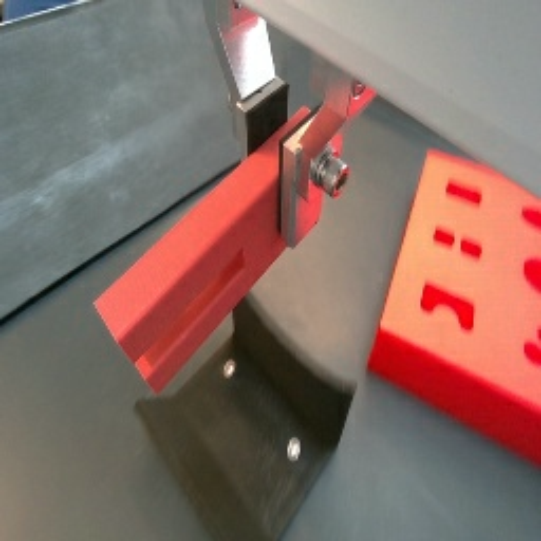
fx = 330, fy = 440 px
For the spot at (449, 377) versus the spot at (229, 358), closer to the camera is the spot at (449, 377).
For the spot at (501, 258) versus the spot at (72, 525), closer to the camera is the spot at (72, 525).
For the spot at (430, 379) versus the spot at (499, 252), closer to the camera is the spot at (430, 379).
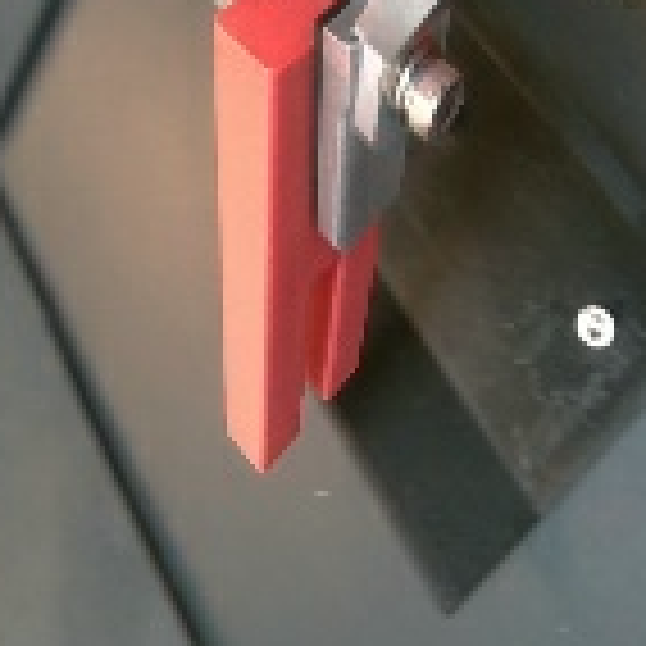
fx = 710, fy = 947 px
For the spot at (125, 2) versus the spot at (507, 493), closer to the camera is the spot at (507, 493).
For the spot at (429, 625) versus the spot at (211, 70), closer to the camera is the spot at (429, 625).
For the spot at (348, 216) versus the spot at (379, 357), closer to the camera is the spot at (348, 216).
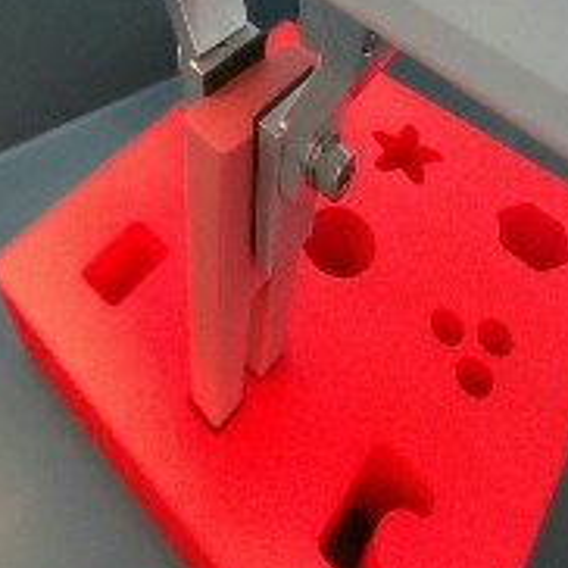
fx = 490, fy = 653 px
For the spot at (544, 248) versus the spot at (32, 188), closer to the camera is the spot at (544, 248).
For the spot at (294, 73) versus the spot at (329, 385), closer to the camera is the spot at (294, 73).
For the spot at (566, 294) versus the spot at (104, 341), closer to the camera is the spot at (104, 341).
